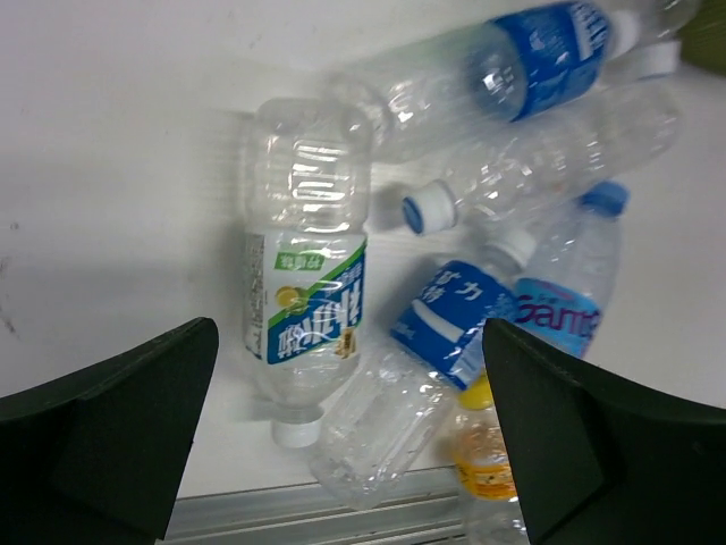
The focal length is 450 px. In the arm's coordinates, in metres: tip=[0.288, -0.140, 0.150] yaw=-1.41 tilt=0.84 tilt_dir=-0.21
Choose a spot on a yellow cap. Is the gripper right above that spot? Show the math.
Yellow cap: at (478, 397)
Where the gripper would land: (293, 293)
Offset right in the picture ≈ 0.137 m
Offset up in the picture ≈ -0.089 m
Picture right, in the arm's axes = (cos(yaw), sin(yaw)) = (cos(-1.41), sin(-1.41)) = (0.160, -0.987)
Picture up, in the arm's axes = (-sin(yaw), cos(yaw)) = (0.987, 0.160)
Move = offset right × picture right + offset up × picture up = 0.137 × (0.160, -0.987) + (-0.089) × (0.987, 0.160) = (-0.066, -0.149) m
Target = tip + move = (0.288, -0.140) + (-0.066, -0.149) = (0.222, -0.289) m
Distance to move = √((-0.066)² + (-0.149)²) = 0.163 m
Lined up (within 0.02 m)? 0.163 ≥ 0.02, so no
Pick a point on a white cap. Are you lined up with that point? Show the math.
White cap: at (429, 207)
Where the gripper would land: (293, 293)
Offset right in the picture ≈ 0.087 m
Offset up in the picture ≈ 0.045 m
Picture right, in the arm's axes = (cos(yaw), sin(yaw)) = (cos(-1.41), sin(-1.41)) = (0.160, -0.987)
Picture up, in the arm's axes = (-sin(yaw), cos(yaw)) = (0.987, 0.160)
Move = offset right × picture right + offset up × picture up = 0.087 × (0.160, -0.987) + 0.045 × (0.987, 0.160) = (0.058, -0.079) m
Target = tip + move = (0.288, -0.140) + (0.058, -0.079) = (0.346, -0.219) m
Distance to move = √(0.058² + (-0.079)²) = 0.098 m
Lined up (within 0.02 m)? 0.098 ≥ 0.02, so no
